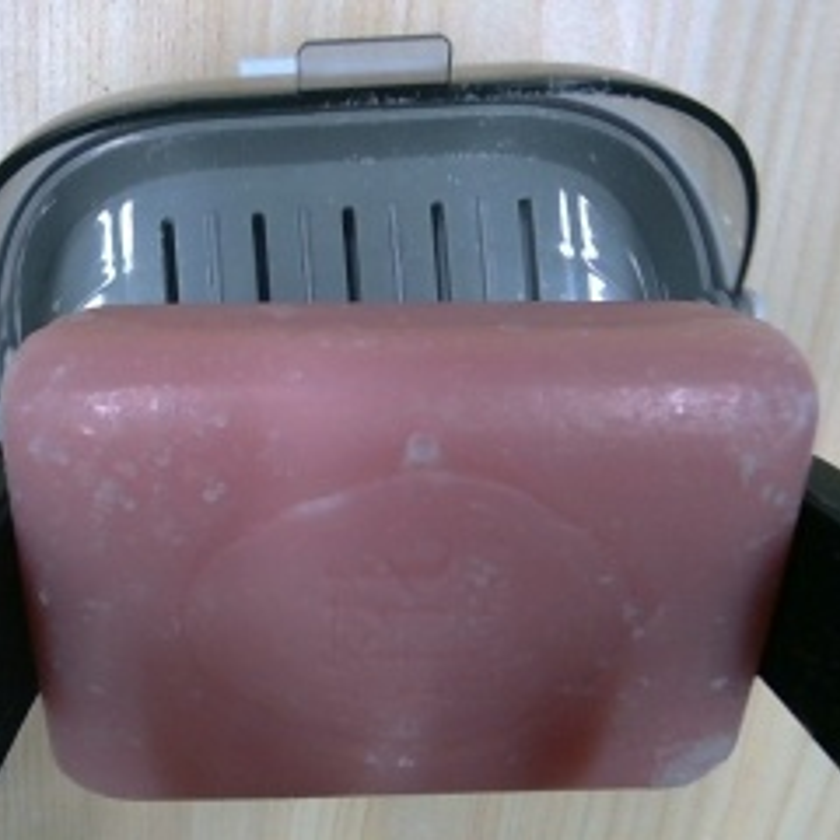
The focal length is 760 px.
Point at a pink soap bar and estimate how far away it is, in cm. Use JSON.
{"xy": [407, 523], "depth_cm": 7.1}
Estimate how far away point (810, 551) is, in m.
0.075
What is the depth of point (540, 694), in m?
0.079
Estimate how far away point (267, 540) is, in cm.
7.2
